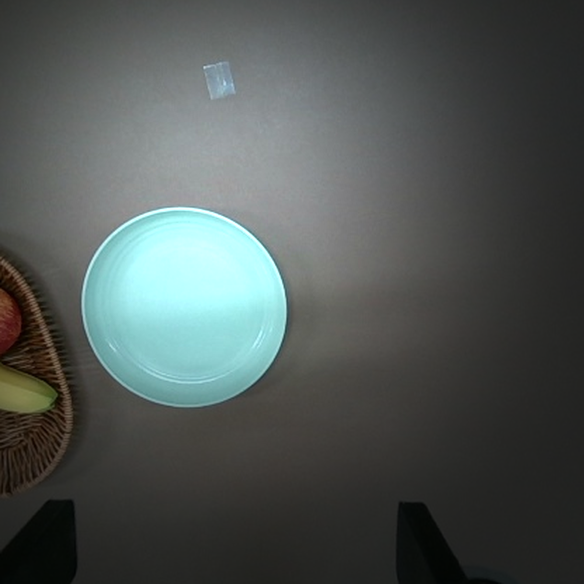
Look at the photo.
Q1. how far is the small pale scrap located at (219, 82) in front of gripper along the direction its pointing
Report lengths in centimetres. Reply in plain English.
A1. Along the gripper's pointing direction, the small pale scrap located at (219, 82) lies ahead of the fingertips by 36.3 centimeters.

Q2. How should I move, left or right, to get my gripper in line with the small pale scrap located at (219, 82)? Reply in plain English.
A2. With respect to the fingers, the small pale scrap located at (219, 82) is located on the left.

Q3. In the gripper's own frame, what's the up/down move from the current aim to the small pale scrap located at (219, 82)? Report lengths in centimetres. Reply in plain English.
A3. The TCP, moving up or down in the tool frame to center on the small pale scrap located at (219, 82), needs to go 24.2 centimeters up.

